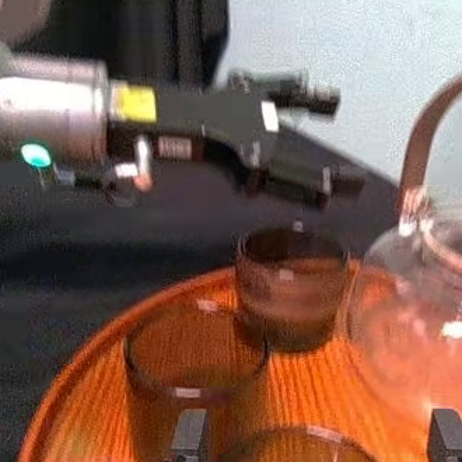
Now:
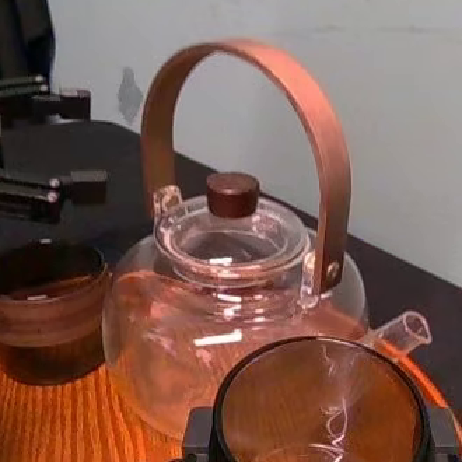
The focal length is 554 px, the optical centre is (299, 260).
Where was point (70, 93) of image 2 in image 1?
[324, 95]
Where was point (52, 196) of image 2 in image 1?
[327, 187]
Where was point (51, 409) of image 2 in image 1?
[291, 375]
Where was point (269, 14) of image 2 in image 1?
out of view
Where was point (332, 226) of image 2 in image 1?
out of view
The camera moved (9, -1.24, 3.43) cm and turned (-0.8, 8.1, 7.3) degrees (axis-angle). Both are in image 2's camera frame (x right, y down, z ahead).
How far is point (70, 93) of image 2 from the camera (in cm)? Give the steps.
In image 1: (324, 95)
Lens distortion: small
Without the rotation = (324, 95) rotated by (0.8, -8.1, -7.3) degrees = (224, 89)
Disparity in x = 224 − 70 = 154 px
Pixels from centre = 224 − 299 = -75 px
Depth = (focal length × move right − pixels from centre × move ahead) ÷ disparity = (554 × 9 − (-75) × 3.43) ÷ 154 = (4986 − (-257.25)) ÷ 154 = 5243.25 ÷ 154 = 34.0 cm
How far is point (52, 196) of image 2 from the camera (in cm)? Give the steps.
In image 1: (327, 187)
Lens distortion: small
Without the rotation = (327, 187) rotated by (0.8, -8.1, -7.3) degrees = (239, 181)
Disparity in x = 239 − 52 = 187 px
Pixels from centre = 239 − 299 = -60 px
Depth = (focal length × move right − pixels from centre × move ahead) ÷ disparity = (554 × 9 − (-60) × 3.43) ÷ 187 = (4986 − (-205.8)) ÷ 187 = 5191.8 ÷ 187 = 27.8 cm
